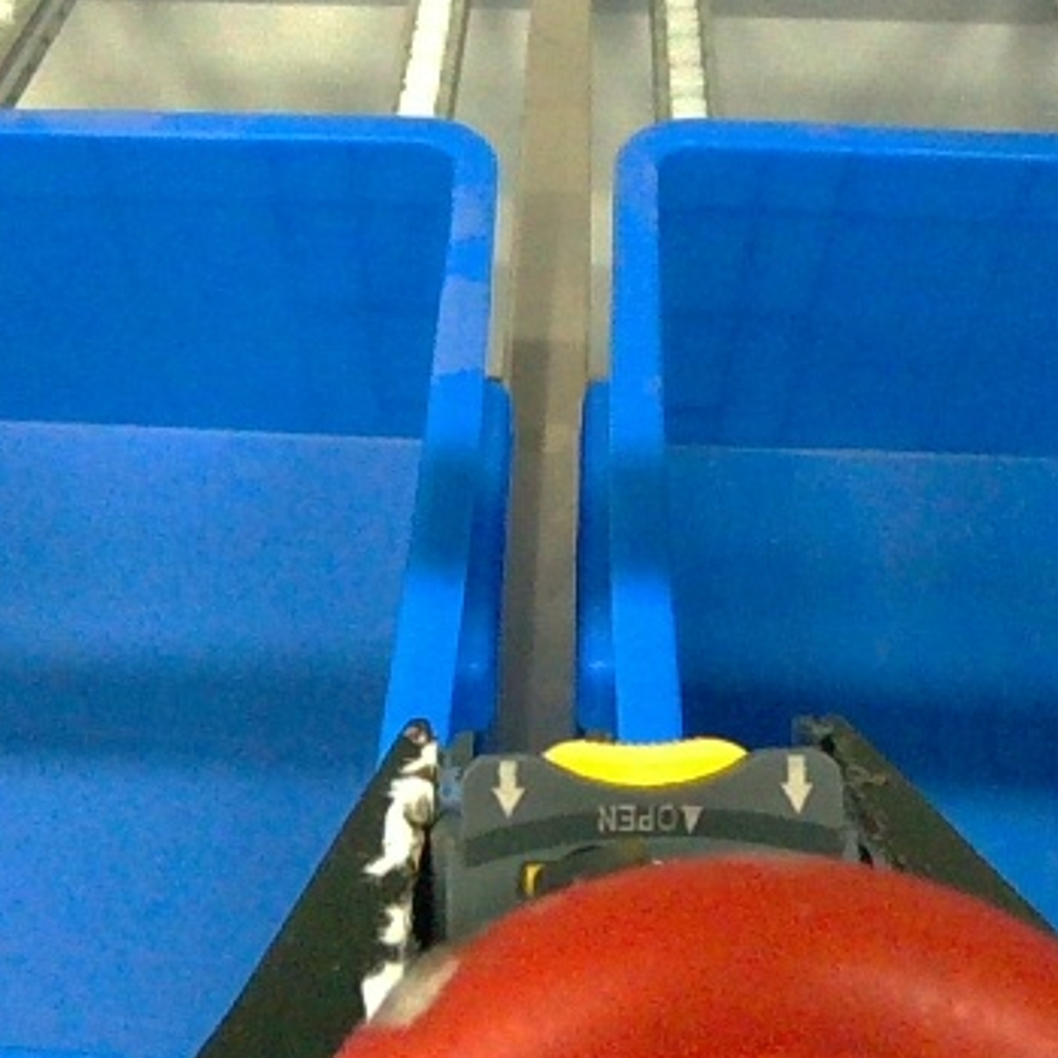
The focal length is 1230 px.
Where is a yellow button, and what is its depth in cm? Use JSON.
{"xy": [641, 765], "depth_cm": 9.3}
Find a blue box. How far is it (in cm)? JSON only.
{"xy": [13, 483], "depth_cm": 52.6}
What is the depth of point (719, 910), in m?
0.070
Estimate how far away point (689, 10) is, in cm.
83.3
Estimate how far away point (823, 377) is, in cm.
50.0
